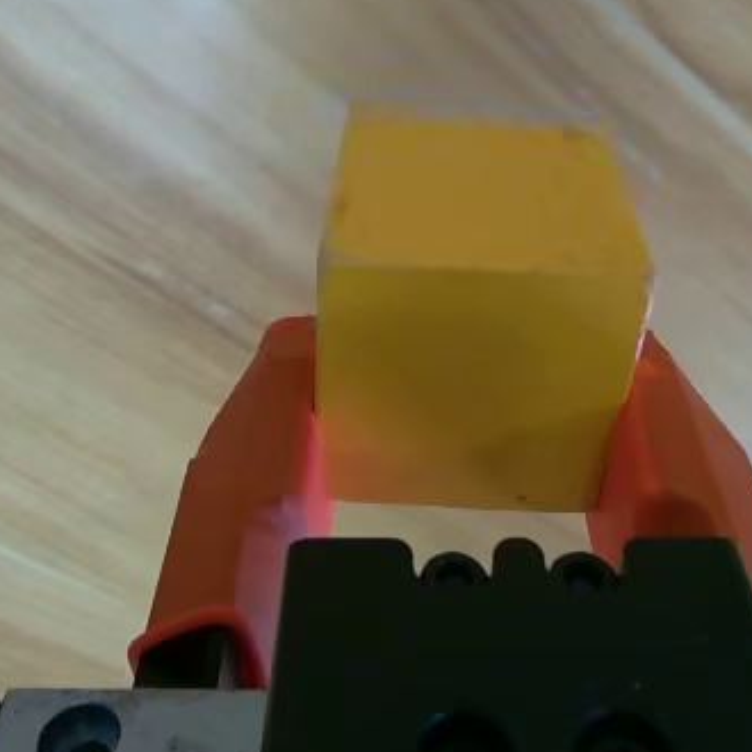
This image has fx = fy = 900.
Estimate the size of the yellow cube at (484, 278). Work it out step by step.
Physical span ≈ 5.8 cm
Endpoints: (464, 507), (498, 125)
Span in the image = sqrt((498 - 464)^2 + (507 - 125)^2) = 384 px
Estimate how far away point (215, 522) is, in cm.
10.1
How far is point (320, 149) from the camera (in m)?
0.206
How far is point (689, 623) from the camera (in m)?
0.075
